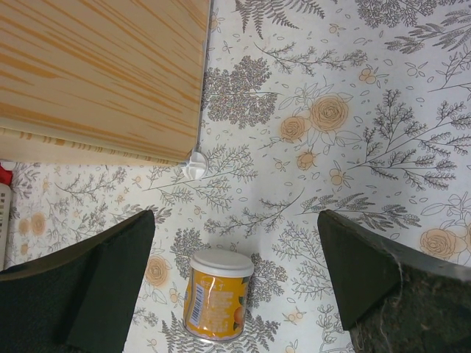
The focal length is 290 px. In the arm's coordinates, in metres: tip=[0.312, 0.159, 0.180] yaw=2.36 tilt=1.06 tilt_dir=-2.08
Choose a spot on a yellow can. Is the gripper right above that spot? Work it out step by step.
Yellow can: at (221, 272)
Spot straight below the gripper: (307, 215)
Gap right in the picture ≈ -0.068 m
Gap up in the picture ≈ -0.053 m
Picture right, in the arm's axes = (cos(yaw), sin(yaw)) = (cos(2.36), sin(2.36)) = (-0.710, 0.704)
Picture up, in the arm's axes = (-sin(yaw), cos(yaw)) = (-0.704, -0.710)
Move = gap right * picture right + gap up * picture up = -0.068 * (-0.710, 0.704) + (-0.053) * (-0.704, -0.710) = (0.086, -0.010) m
Goal = tip + move = (0.312, 0.159) + (0.086, -0.010) = (0.398, 0.149) m
Distance to move = sqrt(0.086^2 + (-0.010)^2) = 0.087 m
Lined up (within 0.02 m)? 0.087 >= 0.02, so no
